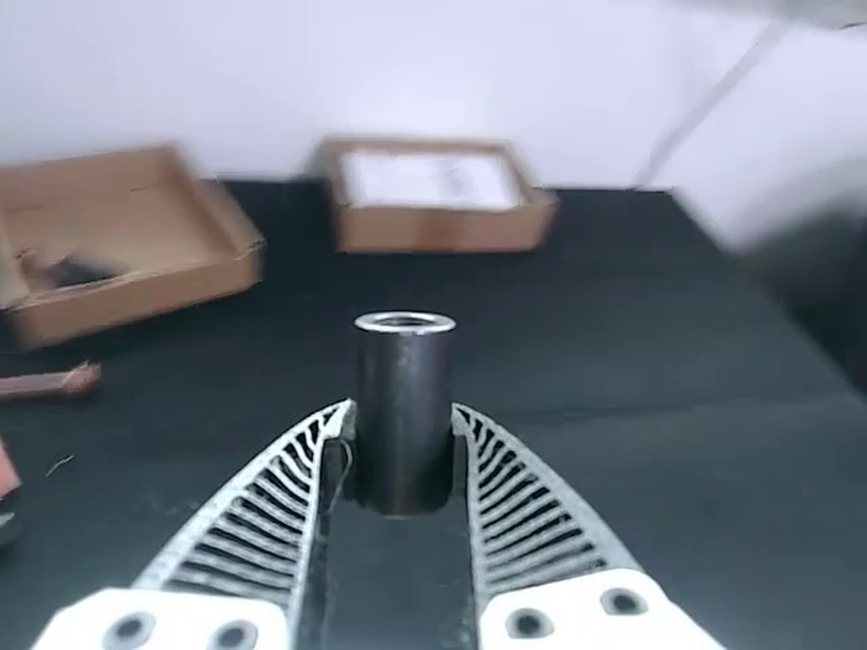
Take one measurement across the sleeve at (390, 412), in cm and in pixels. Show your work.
Physical size ~ 2.0 cm
Endpoints: (356, 411), (451, 416)
Size in the image = sqrt((451 - 356)**2 + (416 - 411)**2) = 95 px
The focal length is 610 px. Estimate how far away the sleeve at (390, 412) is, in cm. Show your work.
Depth = focal length * physical size / size in the image = 610 * 2.0 / 95 = 12.8 cm
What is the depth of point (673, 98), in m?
0.637
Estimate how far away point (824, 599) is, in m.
0.393
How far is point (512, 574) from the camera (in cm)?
8.8
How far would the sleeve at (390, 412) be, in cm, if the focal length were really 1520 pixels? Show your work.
Depth = focal length * physical size / size in the image = 1520 * 2.0 / 95 = 32.0 cm
